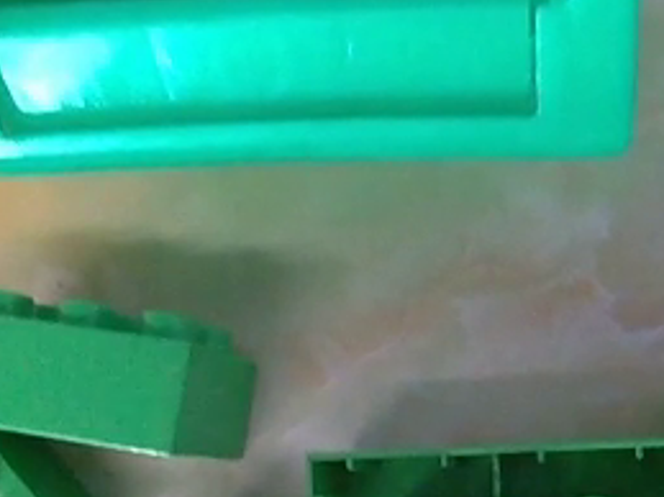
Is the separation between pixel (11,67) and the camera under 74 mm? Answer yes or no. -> No
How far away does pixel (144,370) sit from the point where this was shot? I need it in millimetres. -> 171 mm
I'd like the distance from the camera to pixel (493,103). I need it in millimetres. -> 161 mm
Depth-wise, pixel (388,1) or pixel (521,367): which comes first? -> Pixel (388,1)
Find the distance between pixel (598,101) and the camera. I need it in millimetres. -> 155 mm
